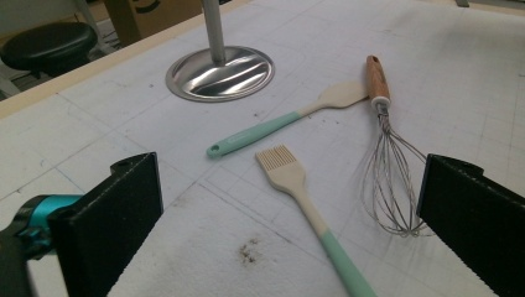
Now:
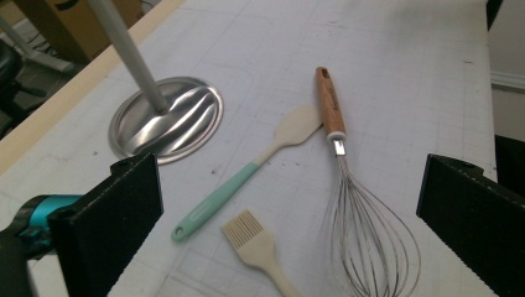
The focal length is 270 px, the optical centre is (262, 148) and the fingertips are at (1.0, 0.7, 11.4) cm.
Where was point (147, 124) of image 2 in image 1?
[204, 72]
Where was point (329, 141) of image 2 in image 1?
[373, 105]
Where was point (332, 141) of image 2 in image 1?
[376, 105]
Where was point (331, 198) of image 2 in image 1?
[367, 152]
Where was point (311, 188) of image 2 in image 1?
[348, 142]
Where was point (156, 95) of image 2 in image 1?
[220, 51]
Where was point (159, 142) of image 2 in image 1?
[211, 87]
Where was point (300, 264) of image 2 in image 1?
[327, 196]
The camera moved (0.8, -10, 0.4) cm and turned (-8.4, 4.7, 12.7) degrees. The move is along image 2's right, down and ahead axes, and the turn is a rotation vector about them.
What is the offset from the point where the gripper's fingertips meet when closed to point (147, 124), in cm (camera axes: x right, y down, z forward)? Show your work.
Match in image 1: (204, 72)
Lens distortion: small
Without the rotation = (204, 72) rotated by (8.4, -4.7, -12.7) degrees = (156, 44)
Parallax in y = 44 - 124 = -80 px
Pixels from centre = 44 - 148 = -104 px
Depth = (focal length * move down - pixels from centre * move ahead) / parallax = (270 * (-10) - (-104) * 0.4) / (-80) = (-2700 - (-41.6)) / (-80) = -2658.4 / (-80) = 33.2 cm
Right of the camera = (x - centre x) * depth / focal length = (147 - 262) * 33.2 / 270 = -14.1 cm
Down from the camera = (y - centre y) * depth / focal length = (124 - 148) * 33.2 / 270 = -3.0 cm
Offset = (right, down, depth) - fingertips = (-14.1, -3.0, 33.2) - (1.0, 0.7, 11.4) = (-15.1, -3.7, 21.8) cm
Between the fingers? no
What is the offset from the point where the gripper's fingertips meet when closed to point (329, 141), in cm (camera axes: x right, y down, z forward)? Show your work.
Match in image 1: (373, 105)
Lens distortion: small
Without the rotation = (373, 105) rotated by (8.4, -4.7, -12.7) degrees = (335, 44)
Parallax in y = 44 - 141 = -97 px
Pixels from centre = 44 - 148 = -104 px
Depth = (focal length * move down - pixels from centre * move ahead) / parallax = (270 * (-10) - (-104) * 0.4) / (-97) = (-2700 - (-41.6)) / (-97) = -2658.4 / (-97) = 27.4 cm
Right of the camera = (x - centre x) * depth / focal length = (329 - 262) * 27.4 / 270 = 6.8 cm
Down from the camera = (y - centre y) * depth / focal length = (141 - 148) * 27.4 / 270 = -0.7 cm
Offset = (right, down, depth) - fingertips = (6.8, -0.7, 27.4) - (1.0, 0.7, 11.4) = (5.8, -1.4, 16.0) cm
Between the fingers? no
